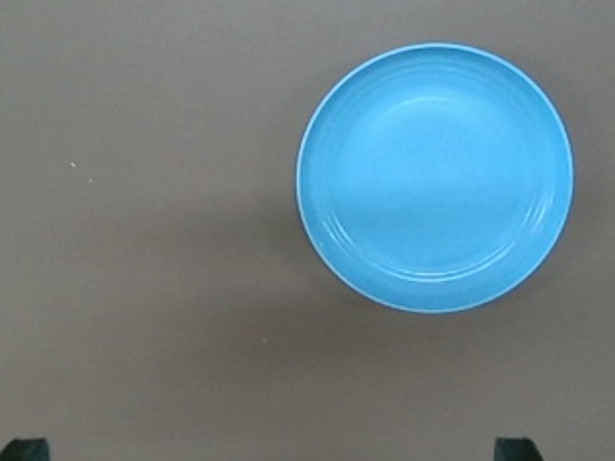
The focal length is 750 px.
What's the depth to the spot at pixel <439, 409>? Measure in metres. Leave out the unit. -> 0.606
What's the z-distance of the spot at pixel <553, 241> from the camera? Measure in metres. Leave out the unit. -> 0.537
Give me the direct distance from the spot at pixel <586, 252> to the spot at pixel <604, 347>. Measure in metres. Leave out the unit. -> 0.078
